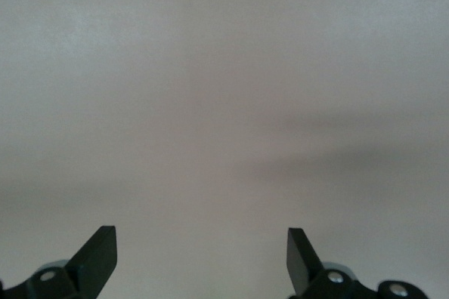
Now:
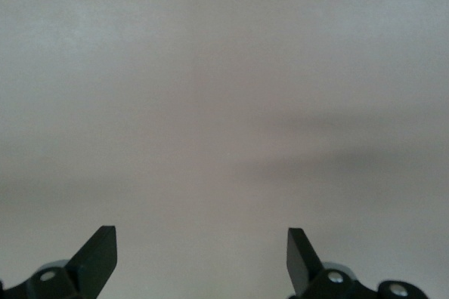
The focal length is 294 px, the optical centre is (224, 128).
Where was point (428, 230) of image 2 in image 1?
[428, 228]
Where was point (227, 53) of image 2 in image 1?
[222, 55]
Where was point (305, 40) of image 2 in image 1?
[299, 40]
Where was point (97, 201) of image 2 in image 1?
[97, 204]
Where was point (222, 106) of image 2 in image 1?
[218, 107]
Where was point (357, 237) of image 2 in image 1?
[357, 236]
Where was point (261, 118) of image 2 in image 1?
[257, 118]
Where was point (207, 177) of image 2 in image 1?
[205, 178]
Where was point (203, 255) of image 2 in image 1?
[203, 256]
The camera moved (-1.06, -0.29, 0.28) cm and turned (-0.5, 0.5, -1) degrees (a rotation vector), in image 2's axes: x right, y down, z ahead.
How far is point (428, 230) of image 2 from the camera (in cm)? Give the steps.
In image 1: (428, 228)
Lens distortion: small
Corrected for the turn = (428, 228) rotated by (0.5, -0.5, 1) degrees = (422, 228)
Shift in x = 422 - 428 = -6 px, too small to triangulate
Depth ~ 56.1 cm
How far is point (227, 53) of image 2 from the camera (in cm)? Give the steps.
In image 1: (222, 55)
Lens distortion: small
Corrected for the turn = (222, 55) rotated by (0.5, -0.5, 1) degrees = (221, 52)
Shift in x = 221 - 227 = -6 px, too small to triangulate
Depth ~ 47.5 cm
